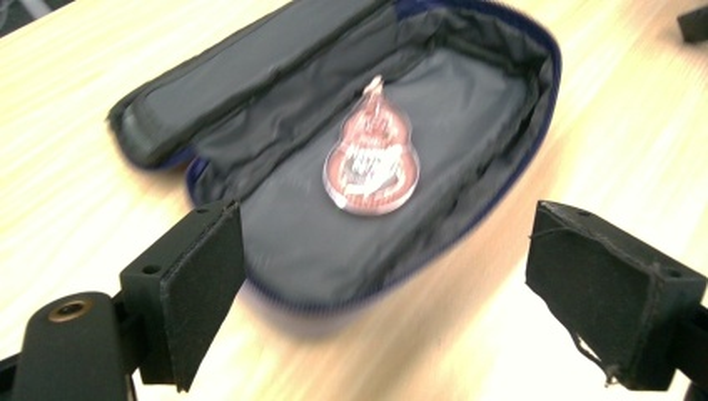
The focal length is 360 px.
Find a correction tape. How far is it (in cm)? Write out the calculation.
Location: (373, 167)
Edge pixels: (340, 133), (418, 169)
Apparent size = √((418 − 340)² + (169 − 133)²) = 86 px
True size ≈ 5.3 cm
Distance = focal length × true size ÷ apparent size = 360 × 5.3 ÷ 86 = 22.2 cm
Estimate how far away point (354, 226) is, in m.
0.199
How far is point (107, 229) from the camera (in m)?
0.211
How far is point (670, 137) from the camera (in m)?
0.221
